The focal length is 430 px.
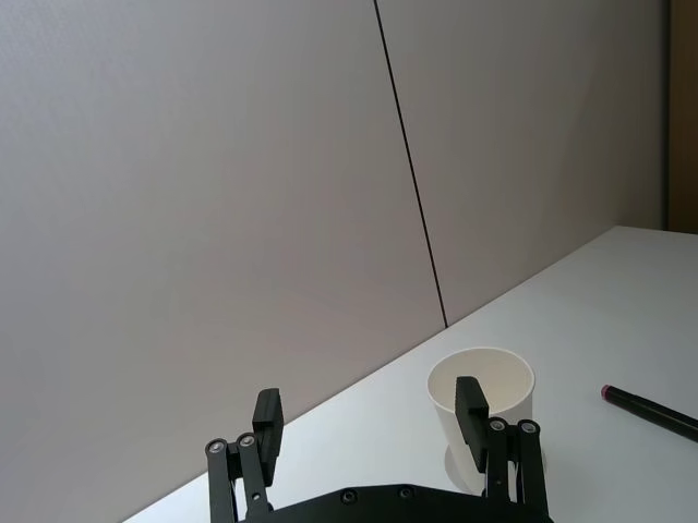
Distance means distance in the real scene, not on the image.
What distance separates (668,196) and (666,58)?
259 millimetres

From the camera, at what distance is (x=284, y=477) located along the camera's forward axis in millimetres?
459

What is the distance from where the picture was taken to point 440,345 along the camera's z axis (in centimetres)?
60.4

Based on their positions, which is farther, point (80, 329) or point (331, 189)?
point (331, 189)

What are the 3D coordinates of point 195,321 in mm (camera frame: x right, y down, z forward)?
(-168, 72, 465)

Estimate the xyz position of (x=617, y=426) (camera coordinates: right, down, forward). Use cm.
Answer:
(25.7, 16.5, 40.9)

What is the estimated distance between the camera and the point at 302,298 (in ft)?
1.714

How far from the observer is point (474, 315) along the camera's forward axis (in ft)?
2.131

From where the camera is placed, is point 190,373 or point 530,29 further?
point 530,29

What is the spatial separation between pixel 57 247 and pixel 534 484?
0.419 meters

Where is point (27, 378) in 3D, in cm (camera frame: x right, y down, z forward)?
(-30.0, 11.5, 39.5)

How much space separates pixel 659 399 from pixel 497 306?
0.835 feet

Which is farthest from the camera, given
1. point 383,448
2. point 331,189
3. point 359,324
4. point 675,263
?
point 675,263

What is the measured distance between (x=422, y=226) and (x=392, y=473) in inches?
12.19

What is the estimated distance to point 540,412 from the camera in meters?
0.446

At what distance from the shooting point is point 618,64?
0.696 m

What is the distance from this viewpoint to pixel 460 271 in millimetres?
640

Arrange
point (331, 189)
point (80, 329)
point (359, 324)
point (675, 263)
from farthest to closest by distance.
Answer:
point (675, 263) > point (359, 324) > point (331, 189) > point (80, 329)

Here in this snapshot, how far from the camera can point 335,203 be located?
20.39 inches

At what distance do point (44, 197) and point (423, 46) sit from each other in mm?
446

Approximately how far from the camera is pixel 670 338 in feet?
1.642

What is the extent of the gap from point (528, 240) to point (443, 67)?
0.310 meters

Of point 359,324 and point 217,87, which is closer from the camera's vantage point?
point 217,87
